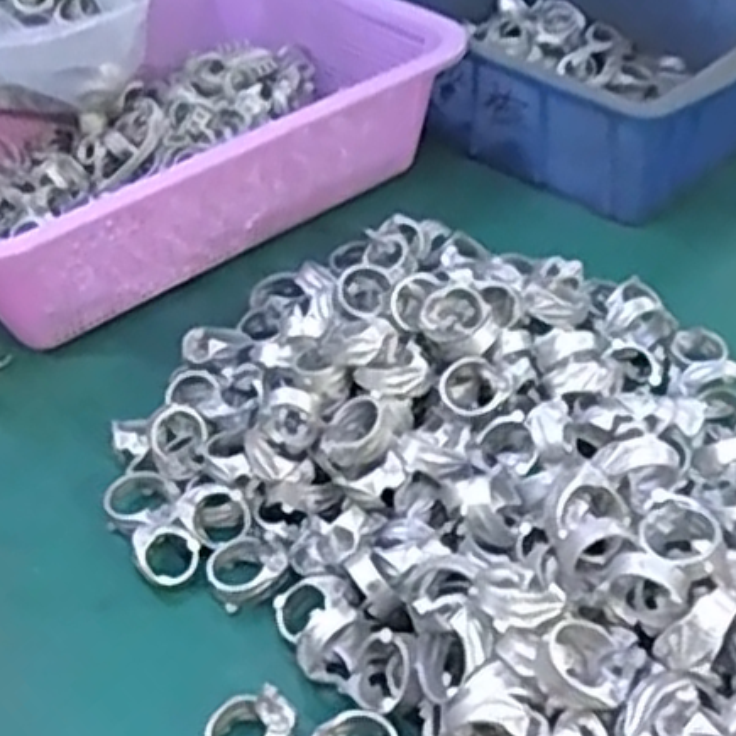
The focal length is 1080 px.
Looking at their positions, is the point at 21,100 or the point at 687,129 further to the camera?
the point at 21,100

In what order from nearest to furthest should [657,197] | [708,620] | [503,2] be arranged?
[708,620] < [657,197] < [503,2]

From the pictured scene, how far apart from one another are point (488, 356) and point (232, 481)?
112mm

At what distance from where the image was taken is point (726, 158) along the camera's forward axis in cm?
59.9

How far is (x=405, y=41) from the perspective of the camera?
58.7cm

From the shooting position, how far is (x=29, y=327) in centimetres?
48.6

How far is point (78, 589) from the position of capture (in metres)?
0.406

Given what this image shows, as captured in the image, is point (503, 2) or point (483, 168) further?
point (503, 2)

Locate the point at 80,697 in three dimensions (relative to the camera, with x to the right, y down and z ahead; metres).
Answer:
(-0.100, 0.115, 0.375)

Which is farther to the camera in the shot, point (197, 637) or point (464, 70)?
point (464, 70)

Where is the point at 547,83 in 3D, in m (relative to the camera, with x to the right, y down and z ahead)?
(0.090, -0.143, 0.546)

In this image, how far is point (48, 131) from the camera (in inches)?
24.68

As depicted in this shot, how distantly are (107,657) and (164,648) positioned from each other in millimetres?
20

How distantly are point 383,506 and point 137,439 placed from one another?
0.376ft

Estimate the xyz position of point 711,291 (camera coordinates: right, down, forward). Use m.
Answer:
(0.161, -0.036, 0.508)

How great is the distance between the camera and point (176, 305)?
53.8cm

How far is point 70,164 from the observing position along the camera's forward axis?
575 mm

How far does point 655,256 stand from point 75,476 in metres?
0.298

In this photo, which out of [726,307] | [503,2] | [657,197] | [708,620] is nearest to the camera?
[708,620]

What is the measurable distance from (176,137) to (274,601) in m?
0.290

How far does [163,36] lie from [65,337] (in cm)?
27.9

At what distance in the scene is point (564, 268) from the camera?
1.581 ft

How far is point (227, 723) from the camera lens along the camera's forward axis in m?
0.355
